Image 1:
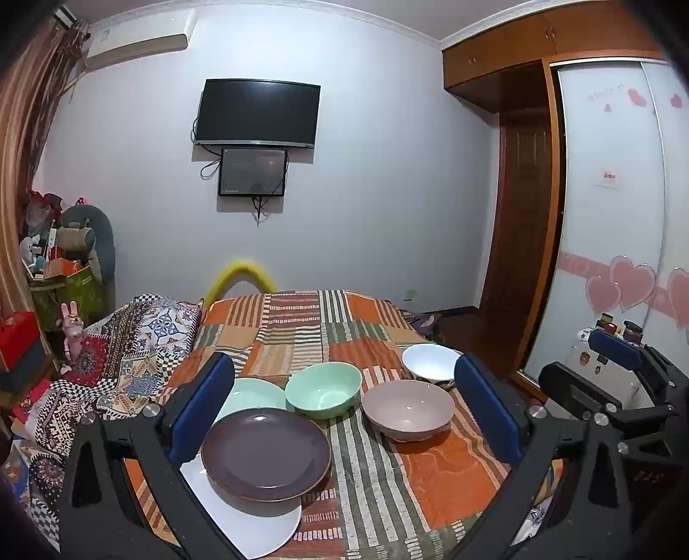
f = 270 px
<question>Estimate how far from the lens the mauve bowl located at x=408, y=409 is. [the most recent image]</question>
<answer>About 17.1 inches</answer>
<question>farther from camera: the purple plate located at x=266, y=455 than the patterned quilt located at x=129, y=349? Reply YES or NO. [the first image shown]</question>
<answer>NO</answer>
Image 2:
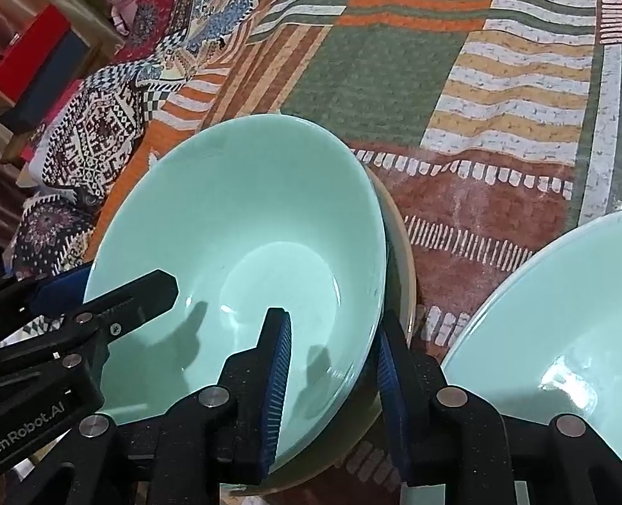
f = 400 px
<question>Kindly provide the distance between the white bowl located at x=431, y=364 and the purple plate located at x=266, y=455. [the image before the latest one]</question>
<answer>About 16.2 inches</answer>
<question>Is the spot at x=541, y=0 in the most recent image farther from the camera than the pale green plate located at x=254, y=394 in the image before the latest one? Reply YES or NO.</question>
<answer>NO</answer>
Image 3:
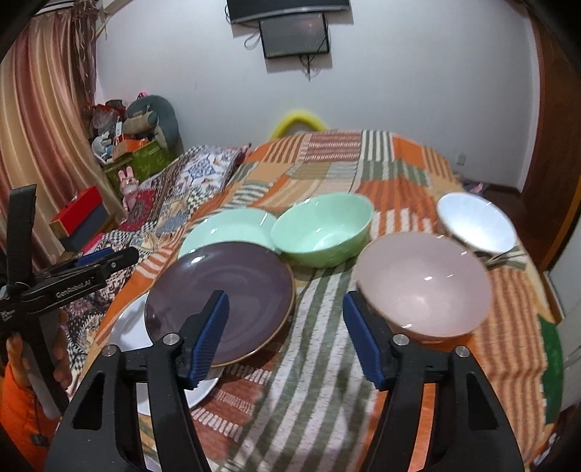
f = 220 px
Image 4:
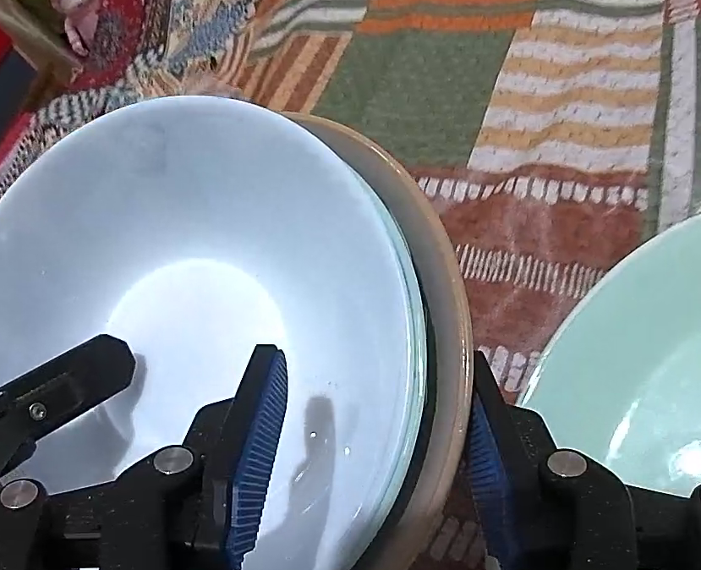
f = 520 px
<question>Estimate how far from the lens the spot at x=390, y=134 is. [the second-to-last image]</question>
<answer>About 26.0 inches</answer>
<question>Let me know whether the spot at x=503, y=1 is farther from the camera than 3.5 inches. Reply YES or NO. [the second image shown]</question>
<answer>YES</answer>
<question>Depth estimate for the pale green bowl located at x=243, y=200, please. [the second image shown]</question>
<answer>About 7.0 inches</answer>
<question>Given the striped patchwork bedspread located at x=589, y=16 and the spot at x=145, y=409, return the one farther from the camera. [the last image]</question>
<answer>The striped patchwork bedspread located at x=589, y=16</answer>
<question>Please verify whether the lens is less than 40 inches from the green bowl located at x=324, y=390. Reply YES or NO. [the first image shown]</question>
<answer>YES</answer>
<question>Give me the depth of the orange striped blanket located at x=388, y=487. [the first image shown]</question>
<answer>About 11.3 inches</answer>
